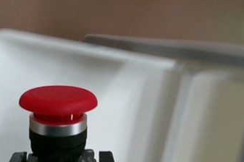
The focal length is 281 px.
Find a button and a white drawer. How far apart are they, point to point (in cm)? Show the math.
Button: pixel (58, 100), depth ≈ 13.3 cm
White drawer: pixel (137, 85), depth ≈ 25.8 cm
Offset across the image ≈ 6.3 cm
Depth offset = 25.8 - 13.3 = 12.5 cm
Distance = √(offset across the image² + depth offset²) = √(6.3² + 12.5²) = 14.0 cm
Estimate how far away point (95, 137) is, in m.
0.272
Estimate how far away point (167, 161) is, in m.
0.210
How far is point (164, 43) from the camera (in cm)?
23.1
